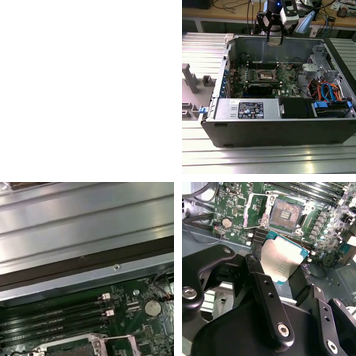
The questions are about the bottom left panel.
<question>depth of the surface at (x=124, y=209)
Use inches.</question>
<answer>15.0 inches.</answer>
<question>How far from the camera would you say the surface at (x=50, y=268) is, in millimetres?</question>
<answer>190 millimetres.</answer>
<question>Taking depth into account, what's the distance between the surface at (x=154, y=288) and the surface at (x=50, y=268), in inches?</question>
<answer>7.4 inches.</answer>
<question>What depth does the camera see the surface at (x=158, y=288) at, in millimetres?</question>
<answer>335 millimetres.</answer>
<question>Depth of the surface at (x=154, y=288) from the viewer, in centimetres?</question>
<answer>33.7 centimetres.</answer>
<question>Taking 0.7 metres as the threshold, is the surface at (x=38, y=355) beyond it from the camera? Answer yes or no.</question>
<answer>No.</answer>
